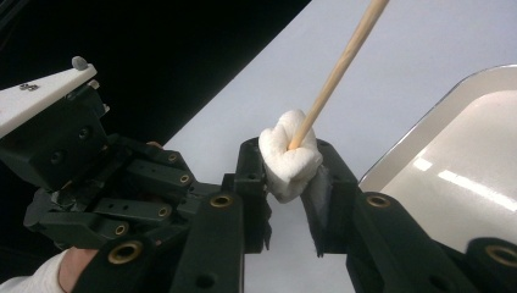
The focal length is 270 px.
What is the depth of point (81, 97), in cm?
14.1
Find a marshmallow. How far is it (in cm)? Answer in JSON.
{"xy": [292, 165], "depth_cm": 8.4}
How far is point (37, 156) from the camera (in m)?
0.121
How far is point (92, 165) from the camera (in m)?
0.153
